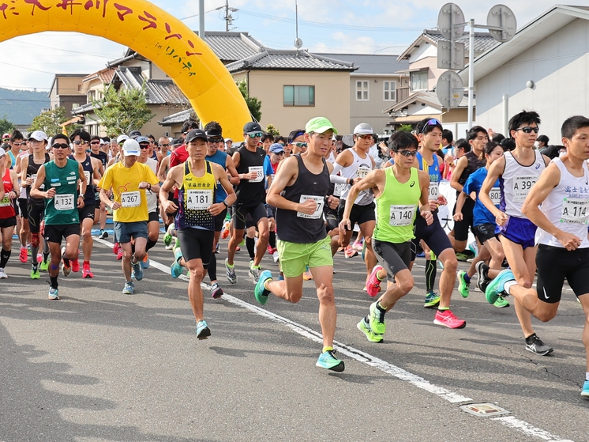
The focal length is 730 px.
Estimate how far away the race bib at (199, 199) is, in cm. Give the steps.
Endpoints: (185, 199), (212, 199)
Actual span ≈ 28.1 cm
Apparent span = 212 - 185 = 27 px
Distance = focal length · actual span / apparent span = 730 · 28.1 / 27 = 759.7 cm
